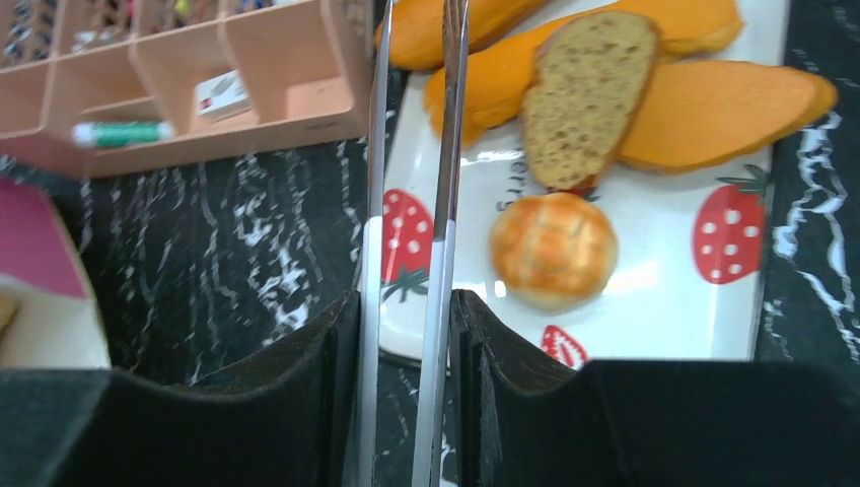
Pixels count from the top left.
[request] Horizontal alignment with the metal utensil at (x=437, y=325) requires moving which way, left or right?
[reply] Right
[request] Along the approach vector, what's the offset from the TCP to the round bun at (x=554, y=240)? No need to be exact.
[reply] 9 centimeters
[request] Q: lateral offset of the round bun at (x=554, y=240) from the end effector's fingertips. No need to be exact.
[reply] Right by 8 centimeters
